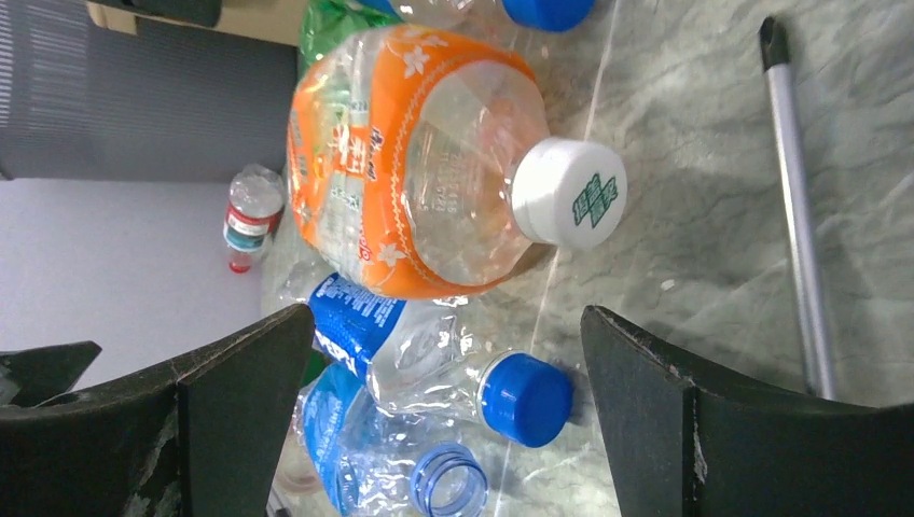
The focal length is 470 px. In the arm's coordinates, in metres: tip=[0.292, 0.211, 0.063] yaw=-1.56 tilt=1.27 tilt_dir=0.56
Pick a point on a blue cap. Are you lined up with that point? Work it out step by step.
Blue cap: at (528, 390)
Going straight down, the gripper lands at: (569, 311)
Error right in the image ≈ 0.005 m (measured in the arm's xy plane; from this camera angle, the point appears left of the landing spot)
Error up in the image ≈ -0.026 m
Image right, in the arm's axes = (cos(yaw), sin(yaw)) = (cos(-1.56), sin(-1.56)) = (0.011, -1.000)
Image up, in the arm's axes = (-sin(yaw), cos(yaw)) = (1.000, 0.011)
Move = error right * image right + error up * image up = 0.005 * (0.011, -1.000) + (-0.026) * (1.000, 0.011) = (-0.026, -0.005) m
Target = tip + move = (0.292, 0.211) + (-0.026, -0.005) = (0.266, 0.206) m
Distance to move = sqrt((-0.026)^2 + (-0.005)^2) = 0.026 m
Lined up (within 0.02 m)? 0.026 >= 0.02, so no
